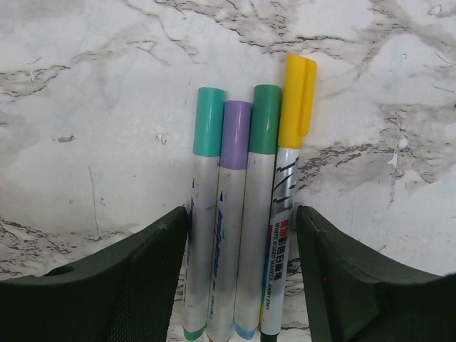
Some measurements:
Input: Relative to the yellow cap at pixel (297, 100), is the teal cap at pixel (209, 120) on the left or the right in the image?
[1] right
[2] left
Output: 2
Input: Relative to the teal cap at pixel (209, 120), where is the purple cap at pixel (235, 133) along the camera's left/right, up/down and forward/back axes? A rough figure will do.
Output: Right 1 cm; down 1 cm; forward 0 cm
